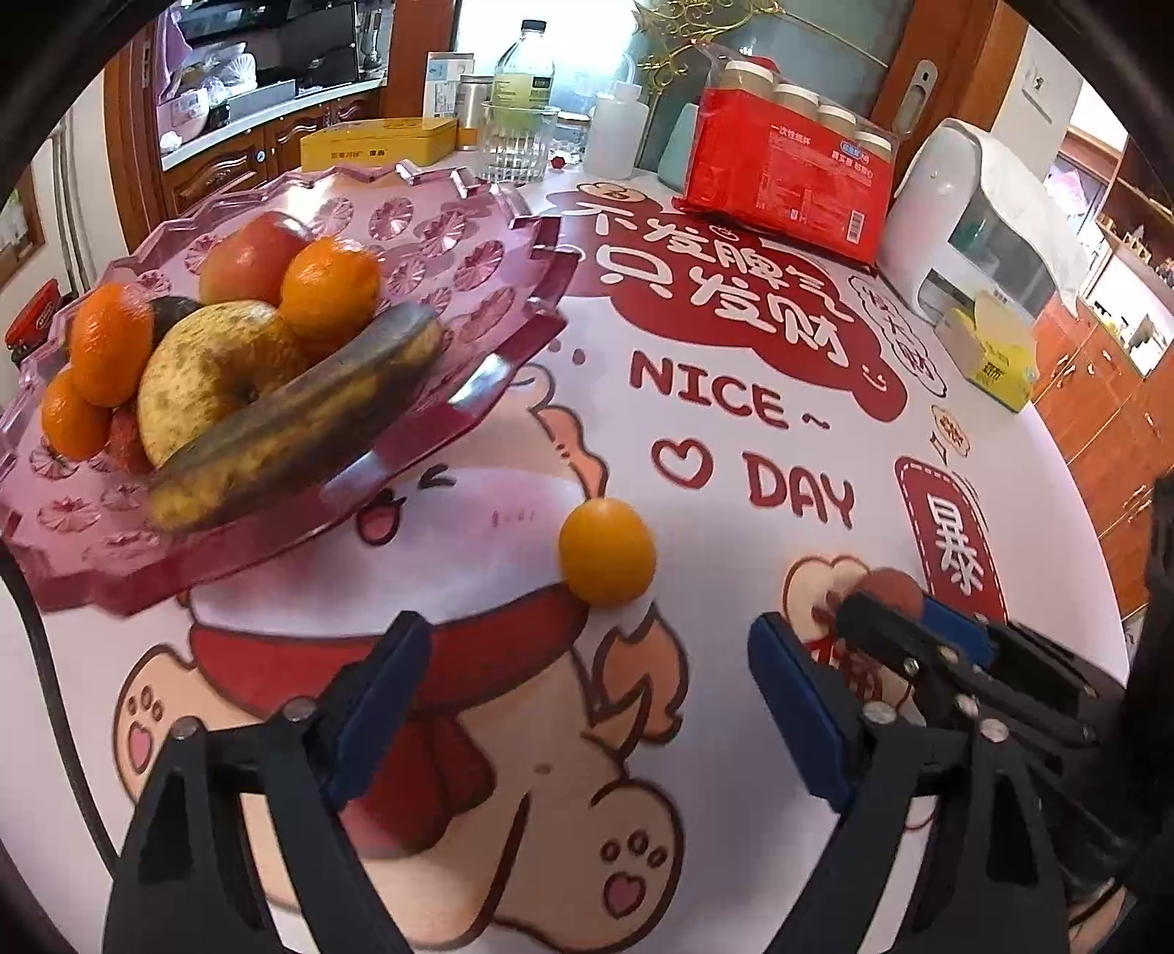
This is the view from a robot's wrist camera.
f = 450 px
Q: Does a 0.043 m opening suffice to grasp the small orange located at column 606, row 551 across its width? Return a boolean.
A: true
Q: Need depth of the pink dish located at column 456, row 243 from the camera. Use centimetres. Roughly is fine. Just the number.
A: 19
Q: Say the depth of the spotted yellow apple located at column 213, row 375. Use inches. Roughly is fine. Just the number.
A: 4
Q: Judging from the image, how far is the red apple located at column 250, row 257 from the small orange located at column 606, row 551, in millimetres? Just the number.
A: 204
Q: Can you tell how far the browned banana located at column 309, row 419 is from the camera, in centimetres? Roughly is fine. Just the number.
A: 10
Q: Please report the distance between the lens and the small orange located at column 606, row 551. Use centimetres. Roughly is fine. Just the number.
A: 13
